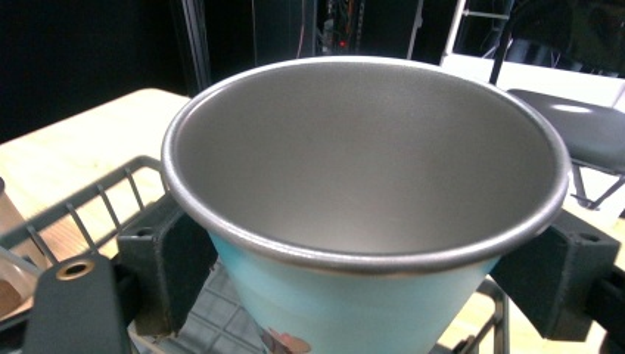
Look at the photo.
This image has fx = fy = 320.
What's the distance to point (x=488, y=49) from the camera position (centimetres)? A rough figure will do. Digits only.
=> 165
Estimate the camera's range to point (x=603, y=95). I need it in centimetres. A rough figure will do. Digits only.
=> 132
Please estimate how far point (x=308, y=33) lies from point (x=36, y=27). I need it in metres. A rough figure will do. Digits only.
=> 0.94
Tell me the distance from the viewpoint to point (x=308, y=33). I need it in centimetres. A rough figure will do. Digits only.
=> 139
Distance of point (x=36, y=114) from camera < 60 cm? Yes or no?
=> no
